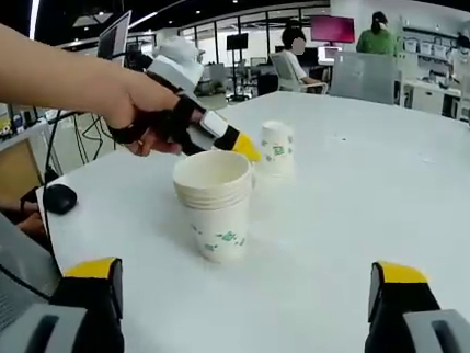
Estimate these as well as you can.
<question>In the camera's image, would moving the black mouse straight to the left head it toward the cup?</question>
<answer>No.</answer>
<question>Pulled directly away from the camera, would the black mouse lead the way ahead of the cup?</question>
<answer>Yes.</answer>
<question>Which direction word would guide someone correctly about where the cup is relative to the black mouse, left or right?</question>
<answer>Right.</answer>
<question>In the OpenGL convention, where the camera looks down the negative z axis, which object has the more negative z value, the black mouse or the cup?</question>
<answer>The black mouse.</answer>
